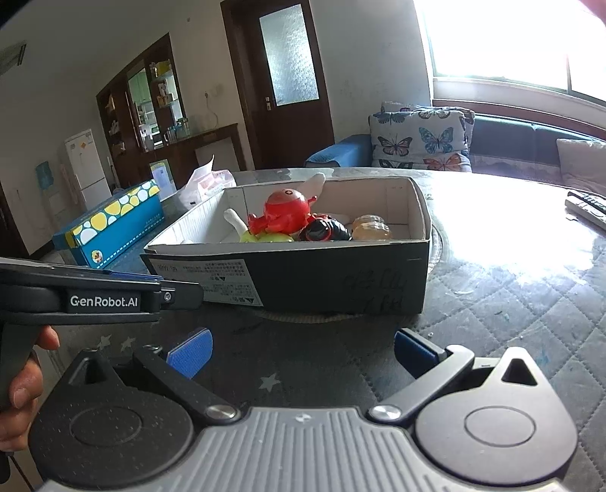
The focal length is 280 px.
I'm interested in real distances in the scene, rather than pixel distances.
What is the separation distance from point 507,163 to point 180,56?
313.1 cm

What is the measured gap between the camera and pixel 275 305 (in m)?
0.258

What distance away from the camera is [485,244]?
0.296 meters

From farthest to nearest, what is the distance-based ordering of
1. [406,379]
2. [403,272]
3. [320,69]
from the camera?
[320,69], [403,272], [406,379]

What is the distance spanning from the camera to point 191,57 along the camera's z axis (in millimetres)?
2156

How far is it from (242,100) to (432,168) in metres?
1.818

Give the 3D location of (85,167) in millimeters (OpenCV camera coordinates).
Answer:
(-3182, -1397, 3033)

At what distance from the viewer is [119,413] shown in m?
0.048

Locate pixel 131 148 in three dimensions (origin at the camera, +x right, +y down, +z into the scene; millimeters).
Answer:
(-2623, -1737, 3472)

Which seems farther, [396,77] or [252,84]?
[252,84]

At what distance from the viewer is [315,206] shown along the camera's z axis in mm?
396

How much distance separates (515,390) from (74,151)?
15.315 feet

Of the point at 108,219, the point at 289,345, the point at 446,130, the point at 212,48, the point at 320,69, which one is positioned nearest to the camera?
the point at 289,345

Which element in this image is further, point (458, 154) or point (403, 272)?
point (458, 154)

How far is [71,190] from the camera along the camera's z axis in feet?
10.196

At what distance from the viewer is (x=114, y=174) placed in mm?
3724

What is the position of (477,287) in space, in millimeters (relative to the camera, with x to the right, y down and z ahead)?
(172, 25, 239)

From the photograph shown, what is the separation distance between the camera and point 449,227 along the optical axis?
0.344 metres

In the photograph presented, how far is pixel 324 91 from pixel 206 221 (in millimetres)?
1979

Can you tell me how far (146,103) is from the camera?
10.429ft

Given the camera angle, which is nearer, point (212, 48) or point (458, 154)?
point (458, 154)

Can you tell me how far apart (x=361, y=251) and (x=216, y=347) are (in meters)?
0.152

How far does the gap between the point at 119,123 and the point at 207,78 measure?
2118mm
